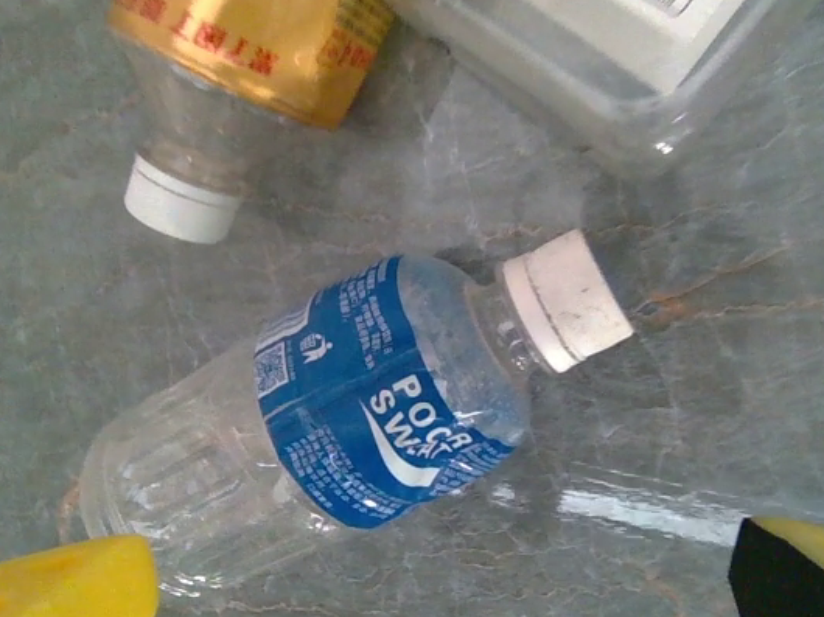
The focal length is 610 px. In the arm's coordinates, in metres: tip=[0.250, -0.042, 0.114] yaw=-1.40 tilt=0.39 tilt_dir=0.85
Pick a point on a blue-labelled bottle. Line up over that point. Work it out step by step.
Blue-labelled bottle: pixel (363, 415)
Going straight down, the gripper lands at: (502, 431)
Error right in the picture ~ -0.030 m
Error up in the picture ~ 0.006 m
Picture right, in the arm's axes = (cos(yaw), sin(yaw)) = (cos(-1.40), sin(-1.40)) = (0.170, -0.985)
Picture up, in the arm's axes = (-sin(yaw), cos(yaw)) = (0.985, 0.170)
Move = error right * picture right + error up * picture up = -0.030 * (0.170, -0.985) + 0.006 * (0.985, 0.170) = (0.001, 0.031) m
New position = tip + move = (0.250, -0.042) + (0.001, 0.031) = (0.251, -0.011) m
Distance to move = sqrt(0.001**2 + 0.031**2) = 0.031 m
Lined up before the move (within 0.02 m)? 0.031 >= 0.02, so no
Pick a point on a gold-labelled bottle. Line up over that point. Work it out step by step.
Gold-labelled bottle: pixel (238, 42)
Going straight down, the gripper lands at: (502, 431)
Error right in the picture ~ -0.058 m
Error up in the picture ~ 0.091 m
Picture right, in the arm's axes = (cos(yaw), sin(yaw)) = (cos(-1.40), sin(-1.40)) = (0.170, -0.985)
Picture up, in the arm's axes = (-sin(yaw), cos(yaw)) = (0.985, 0.170)
Move = error right * picture right + error up * picture up = -0.058 * (0.170, -0.985) + 0.091 * (0.985, 0.170) = (0.080, 0.073) m
New position = tip + move = (0.250, -0.042) + (0.080, 0.073) = (0.330, 0.031) m
Distance to move = sqrt(0.080**2 + 0.073**2) = 0.108 m
Lined up before the move (within 0.02 m)? 0.108 >= 0.02, so no
